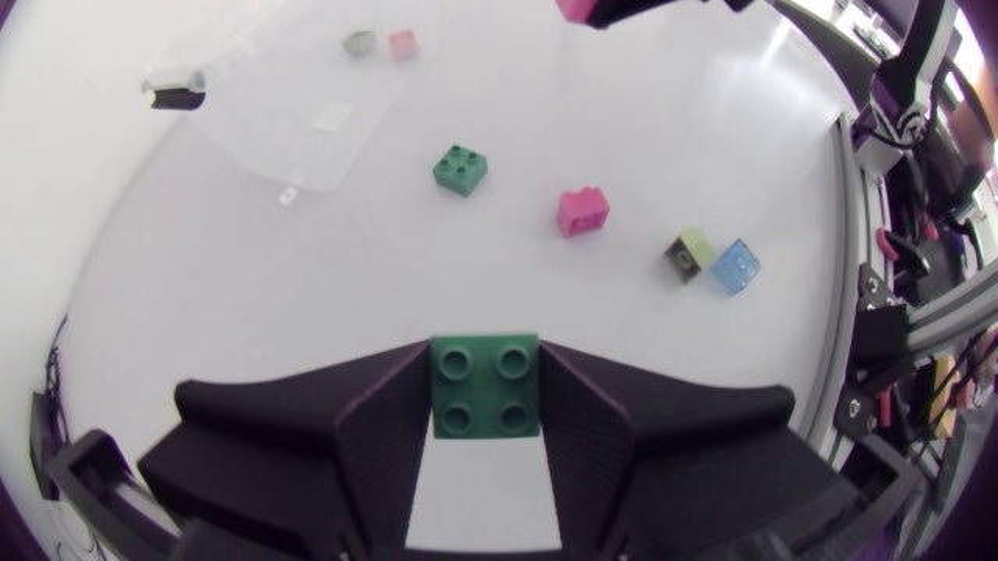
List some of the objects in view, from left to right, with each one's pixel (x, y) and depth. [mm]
light pink toy brick: [403, 44]; 378 mm
light pink toy brick: [587, 209]; 235 mm
blue translucent toy brick: [738, 265]; 221 mm

